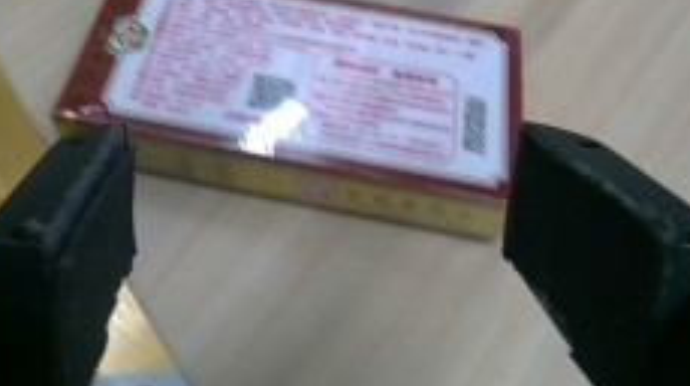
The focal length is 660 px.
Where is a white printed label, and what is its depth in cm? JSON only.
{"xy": [293, 73], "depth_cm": 17.7}
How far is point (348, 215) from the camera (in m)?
0.18
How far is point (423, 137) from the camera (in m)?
0.17
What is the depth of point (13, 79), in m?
0.20
